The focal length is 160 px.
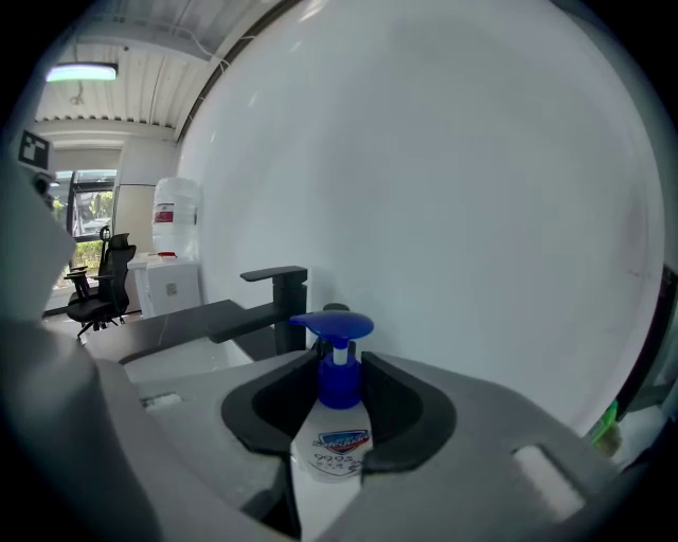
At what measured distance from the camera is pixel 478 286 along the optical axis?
16.3 centimetres

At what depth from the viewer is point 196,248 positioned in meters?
0.723

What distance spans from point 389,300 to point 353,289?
0.195 ft

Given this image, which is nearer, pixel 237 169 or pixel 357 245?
pixel 357 245

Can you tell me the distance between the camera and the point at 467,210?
16.1 centimetres

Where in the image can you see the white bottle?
(334, 449)

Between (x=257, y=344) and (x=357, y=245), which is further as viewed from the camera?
(x=257, y=344)

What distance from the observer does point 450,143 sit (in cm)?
15.5

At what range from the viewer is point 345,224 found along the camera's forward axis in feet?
0.821

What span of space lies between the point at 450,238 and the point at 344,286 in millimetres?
170

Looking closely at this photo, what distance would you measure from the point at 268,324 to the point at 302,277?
3.31 inches

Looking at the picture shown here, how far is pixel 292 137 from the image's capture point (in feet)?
0.951

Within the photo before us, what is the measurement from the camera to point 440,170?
0.170m

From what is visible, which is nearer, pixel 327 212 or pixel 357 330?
pixel 357 330

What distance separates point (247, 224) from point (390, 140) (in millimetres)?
403

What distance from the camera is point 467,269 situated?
16.9 cm

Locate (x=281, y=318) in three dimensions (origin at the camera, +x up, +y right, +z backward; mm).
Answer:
(-70, -86, -221)

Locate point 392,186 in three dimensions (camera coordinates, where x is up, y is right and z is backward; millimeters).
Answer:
(119, 74, -206)
